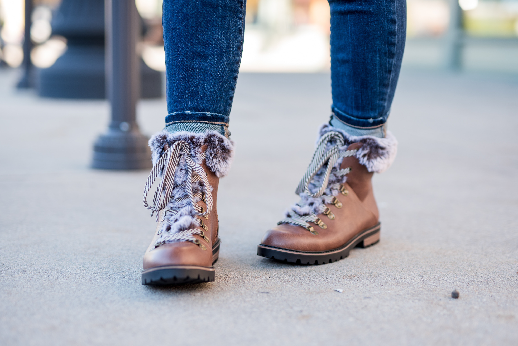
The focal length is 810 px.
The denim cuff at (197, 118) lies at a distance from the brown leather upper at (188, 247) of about 0.21 m.
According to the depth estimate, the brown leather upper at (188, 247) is 1.14 m from the camera.
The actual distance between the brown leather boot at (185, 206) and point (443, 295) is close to 0.39 m.
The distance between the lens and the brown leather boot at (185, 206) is 1.20 m.
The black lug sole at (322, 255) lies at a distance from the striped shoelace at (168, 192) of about 0.27 m.
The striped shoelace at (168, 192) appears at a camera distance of 1.21 m.
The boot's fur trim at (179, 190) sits 1.21 m from the camera.
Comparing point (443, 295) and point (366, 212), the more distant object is point (366, 212).
